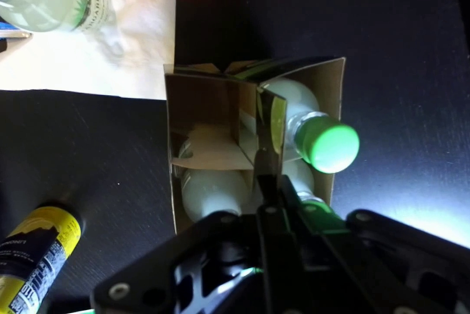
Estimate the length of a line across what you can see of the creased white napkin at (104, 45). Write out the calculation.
Physical size ≈ 14.4 cm
Edges: (7, 40), (173, 50)
Size in pixels = √((173 - 7)² + (50 - 40)²) = 166 px
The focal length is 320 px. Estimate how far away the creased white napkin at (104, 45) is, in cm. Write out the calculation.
Depth = focal length · physical size / size in pixels = 320 · 14.4 / 166 = 27.8 cm
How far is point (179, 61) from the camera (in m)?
0.30
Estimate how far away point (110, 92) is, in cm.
29.9
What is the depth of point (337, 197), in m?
0.36
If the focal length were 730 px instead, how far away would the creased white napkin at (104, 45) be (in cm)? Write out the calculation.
Depth = focal length · physical size / size in pixels = 730 · 14.4 / 166 = 63.3 cm
